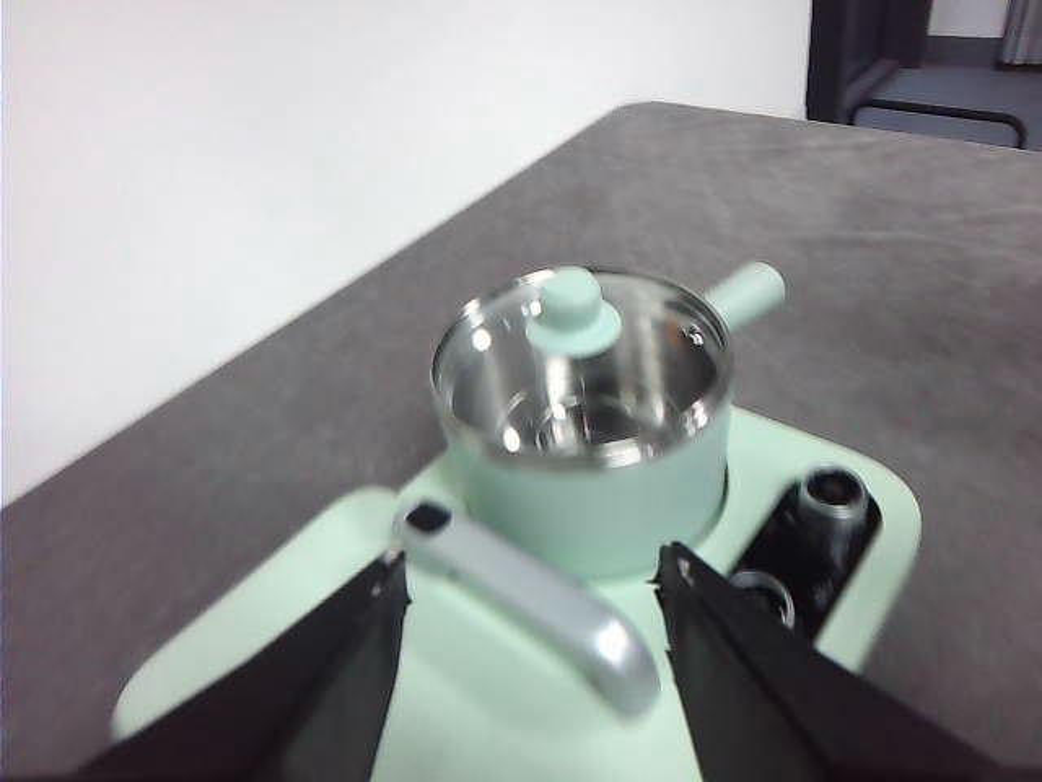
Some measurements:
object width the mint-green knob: 4.2 centimeters.
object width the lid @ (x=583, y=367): 9.9 centimeters.
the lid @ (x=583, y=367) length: 15.3 centimeters.
